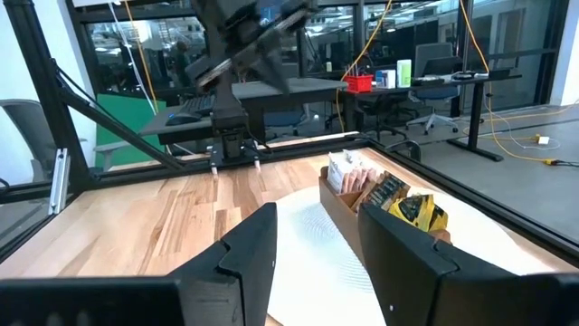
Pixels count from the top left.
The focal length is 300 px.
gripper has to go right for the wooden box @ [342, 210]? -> Yes.
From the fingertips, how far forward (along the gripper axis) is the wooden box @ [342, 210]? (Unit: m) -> That'd be 0.280 m.
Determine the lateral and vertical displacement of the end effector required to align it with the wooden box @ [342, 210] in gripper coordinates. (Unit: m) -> You'd move 0.058 m right and 0.155 m down.
